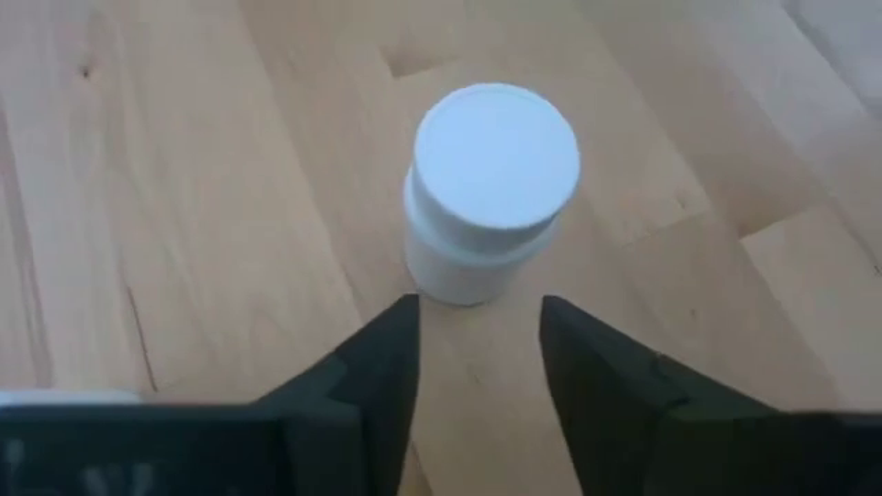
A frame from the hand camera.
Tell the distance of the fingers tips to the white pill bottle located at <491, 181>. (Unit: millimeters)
37 mm
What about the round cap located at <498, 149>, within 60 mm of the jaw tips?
yes
